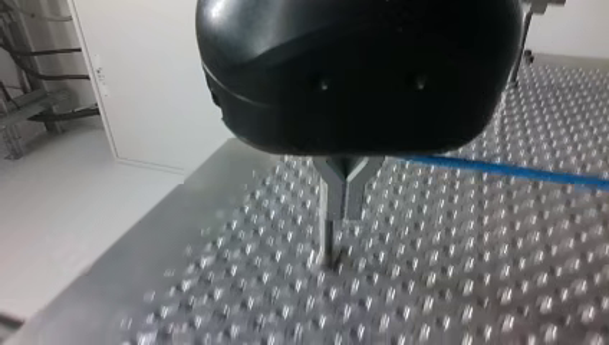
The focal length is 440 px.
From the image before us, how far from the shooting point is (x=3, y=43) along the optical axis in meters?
1.68

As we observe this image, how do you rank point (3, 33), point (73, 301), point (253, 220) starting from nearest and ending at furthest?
point (73, 301)
point (253, 220)
point (3, 33)

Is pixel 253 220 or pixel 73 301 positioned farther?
pixel 253 220

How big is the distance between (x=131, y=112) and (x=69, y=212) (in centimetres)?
39.8

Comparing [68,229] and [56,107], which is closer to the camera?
[68,229]

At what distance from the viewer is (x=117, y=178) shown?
1638mm

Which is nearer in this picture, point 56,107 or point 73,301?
point 73,301

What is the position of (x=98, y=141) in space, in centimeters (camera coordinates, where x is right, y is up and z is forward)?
(-90.9, 19.1, 188.7)

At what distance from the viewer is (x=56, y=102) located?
72.92 inches

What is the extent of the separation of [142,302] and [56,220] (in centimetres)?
141.5

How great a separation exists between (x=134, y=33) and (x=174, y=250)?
4.276 feet

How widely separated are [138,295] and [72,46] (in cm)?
183.3

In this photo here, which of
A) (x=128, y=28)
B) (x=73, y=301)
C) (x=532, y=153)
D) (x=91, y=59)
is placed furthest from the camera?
(x=91, y=59)

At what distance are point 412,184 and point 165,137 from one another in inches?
54.17

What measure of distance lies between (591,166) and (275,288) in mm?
286

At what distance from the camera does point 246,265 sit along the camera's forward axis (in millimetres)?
262

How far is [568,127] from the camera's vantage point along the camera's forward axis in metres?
0.42

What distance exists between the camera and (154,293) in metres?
0.24

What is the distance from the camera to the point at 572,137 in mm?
406

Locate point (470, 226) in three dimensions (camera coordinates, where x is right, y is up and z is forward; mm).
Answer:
(109, -27, 297)

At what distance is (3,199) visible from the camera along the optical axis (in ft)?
5.09

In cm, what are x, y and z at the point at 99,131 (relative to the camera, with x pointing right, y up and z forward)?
(-94.0, 24.4, 196.5)

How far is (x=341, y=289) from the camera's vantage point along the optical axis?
0.24m
